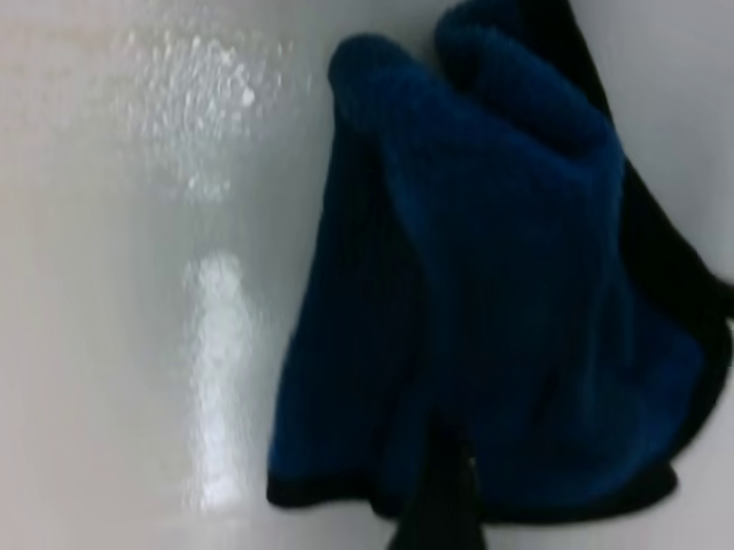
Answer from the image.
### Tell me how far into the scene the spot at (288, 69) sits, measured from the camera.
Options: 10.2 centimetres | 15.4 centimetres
15.4 centimetres

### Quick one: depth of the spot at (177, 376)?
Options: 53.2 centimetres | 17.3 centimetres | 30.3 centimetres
17.3 centimetres

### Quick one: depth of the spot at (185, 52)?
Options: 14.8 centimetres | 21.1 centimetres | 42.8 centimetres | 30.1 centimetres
14.8 centimetres

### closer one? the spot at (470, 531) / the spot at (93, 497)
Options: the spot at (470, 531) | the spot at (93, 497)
the spot at (470, 531)

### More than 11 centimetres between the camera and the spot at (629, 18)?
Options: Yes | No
Yes

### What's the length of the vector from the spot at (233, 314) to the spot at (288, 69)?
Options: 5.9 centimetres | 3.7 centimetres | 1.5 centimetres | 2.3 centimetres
5.9 centimetres

